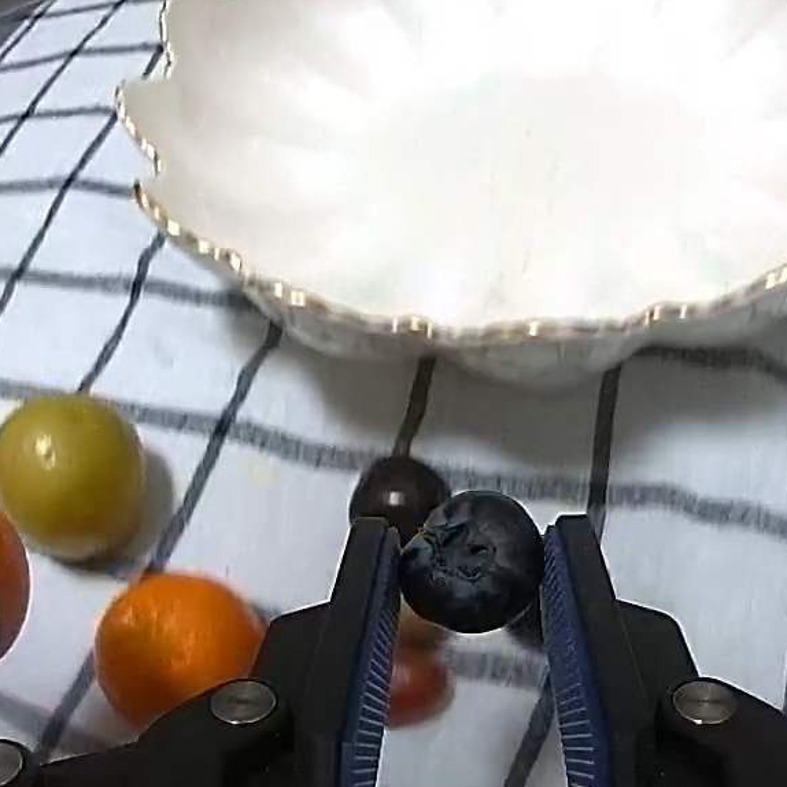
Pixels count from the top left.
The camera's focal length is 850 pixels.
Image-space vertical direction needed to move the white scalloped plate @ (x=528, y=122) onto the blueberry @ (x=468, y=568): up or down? down
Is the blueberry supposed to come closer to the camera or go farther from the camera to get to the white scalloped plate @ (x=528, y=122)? farther
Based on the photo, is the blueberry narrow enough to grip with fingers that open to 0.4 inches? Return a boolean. false
